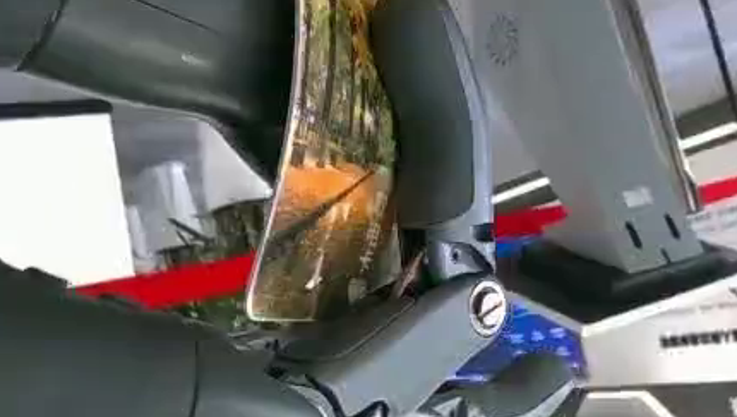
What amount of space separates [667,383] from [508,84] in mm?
5659

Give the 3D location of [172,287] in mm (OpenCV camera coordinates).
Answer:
(-283, 114, 1104)

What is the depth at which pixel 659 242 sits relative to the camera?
4.159ft

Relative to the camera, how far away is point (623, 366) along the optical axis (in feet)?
21.70

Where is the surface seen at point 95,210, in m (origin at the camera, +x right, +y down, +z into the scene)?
(-1.032, 0.004, 2.886)

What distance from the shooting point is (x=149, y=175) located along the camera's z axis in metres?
3.88

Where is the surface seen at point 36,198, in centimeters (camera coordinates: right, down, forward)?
(-119.9, -4.0, 276.7)

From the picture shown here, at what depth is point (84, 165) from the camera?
113.05 inches

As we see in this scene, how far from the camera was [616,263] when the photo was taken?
1234mm

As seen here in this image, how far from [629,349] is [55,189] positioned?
5.29 meters

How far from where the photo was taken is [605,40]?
1326 mm

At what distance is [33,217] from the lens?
2.76 m

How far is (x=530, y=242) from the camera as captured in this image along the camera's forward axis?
141.2cm

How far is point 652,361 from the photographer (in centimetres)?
637.2
